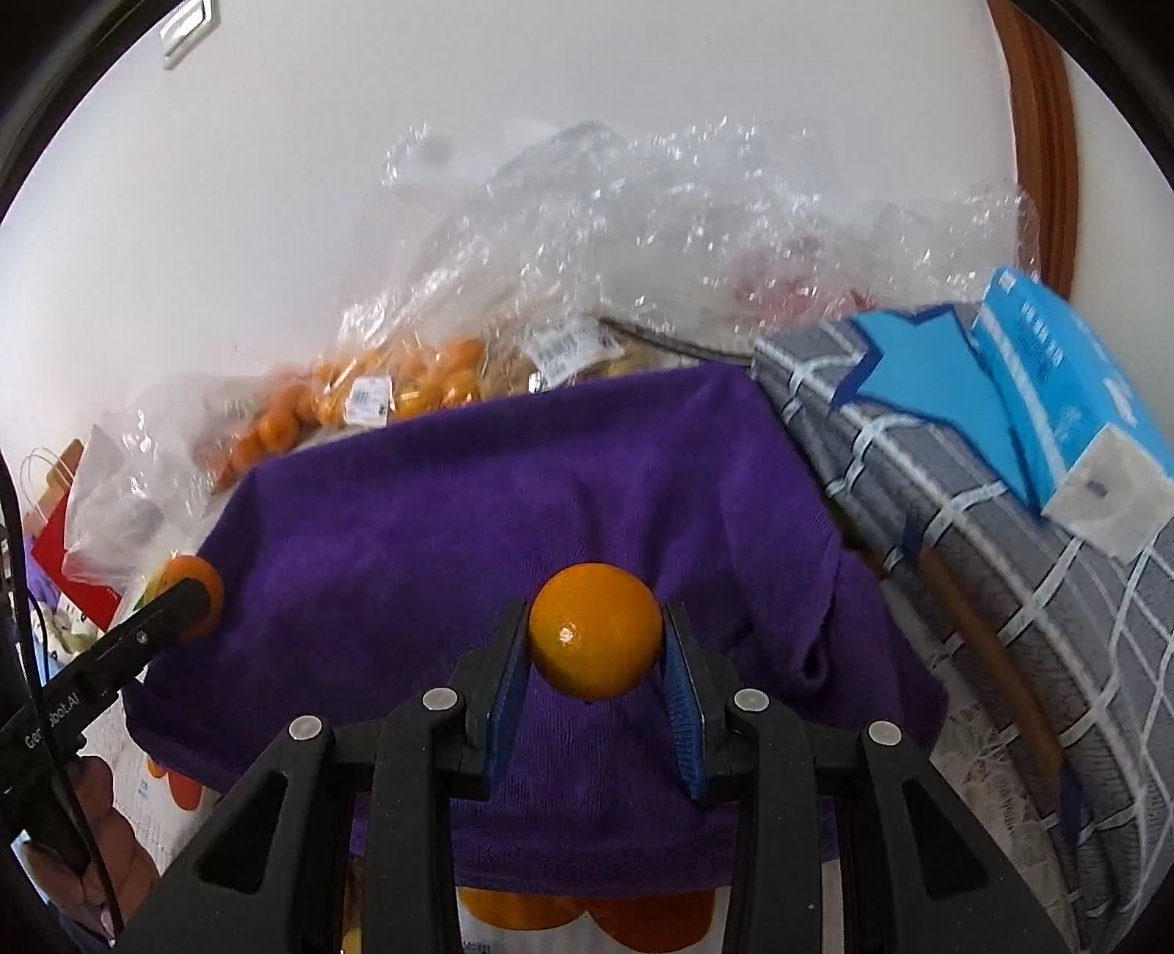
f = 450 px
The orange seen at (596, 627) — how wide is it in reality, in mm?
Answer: 33 millimetres
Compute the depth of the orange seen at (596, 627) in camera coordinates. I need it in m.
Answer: 0.104 metres
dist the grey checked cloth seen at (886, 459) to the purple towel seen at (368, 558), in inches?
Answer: 9.4 inches
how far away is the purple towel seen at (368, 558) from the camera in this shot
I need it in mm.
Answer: 214 millimetres
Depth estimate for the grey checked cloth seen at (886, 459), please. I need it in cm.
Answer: 13.4 centimetres
